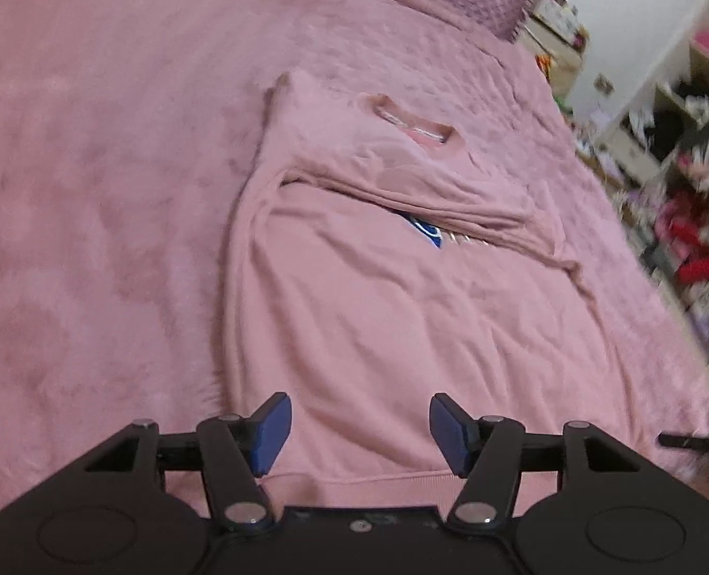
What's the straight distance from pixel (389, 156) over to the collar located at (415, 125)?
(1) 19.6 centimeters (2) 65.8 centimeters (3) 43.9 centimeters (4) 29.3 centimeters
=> 1
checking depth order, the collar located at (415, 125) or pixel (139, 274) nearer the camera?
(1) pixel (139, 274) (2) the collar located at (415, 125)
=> 1
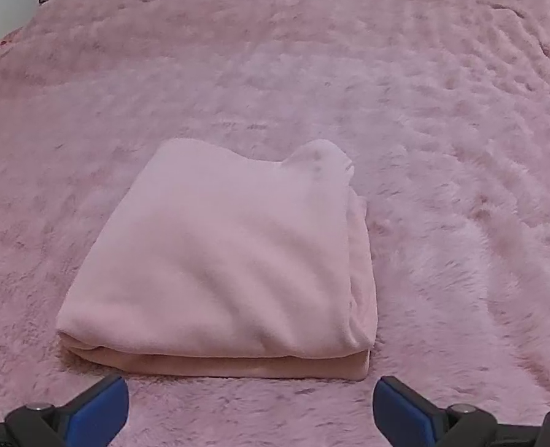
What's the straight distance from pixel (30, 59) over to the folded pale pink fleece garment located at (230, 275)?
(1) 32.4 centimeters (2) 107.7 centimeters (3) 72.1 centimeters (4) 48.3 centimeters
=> 2
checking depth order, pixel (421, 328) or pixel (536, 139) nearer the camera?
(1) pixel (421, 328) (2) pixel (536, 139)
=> 1
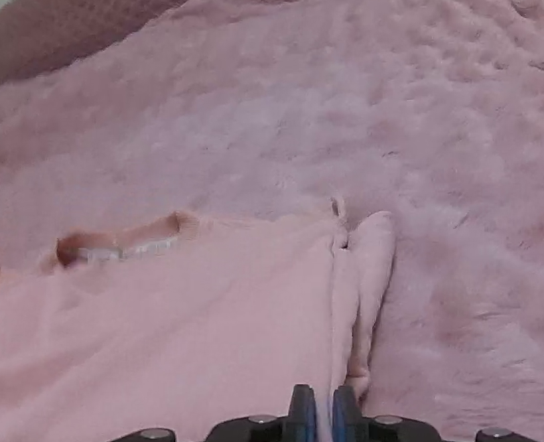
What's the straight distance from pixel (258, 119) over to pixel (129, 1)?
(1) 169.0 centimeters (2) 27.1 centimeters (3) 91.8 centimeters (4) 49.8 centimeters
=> 3
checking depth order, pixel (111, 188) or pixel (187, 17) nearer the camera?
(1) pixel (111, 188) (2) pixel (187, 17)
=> 1
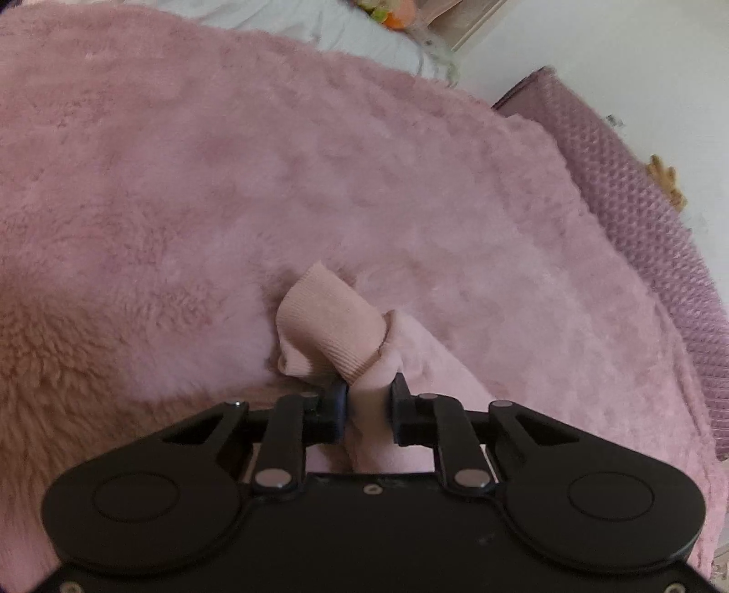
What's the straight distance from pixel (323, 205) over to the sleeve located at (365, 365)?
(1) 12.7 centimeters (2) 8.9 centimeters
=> 1
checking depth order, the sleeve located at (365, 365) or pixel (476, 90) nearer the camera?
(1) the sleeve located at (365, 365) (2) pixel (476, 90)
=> 1
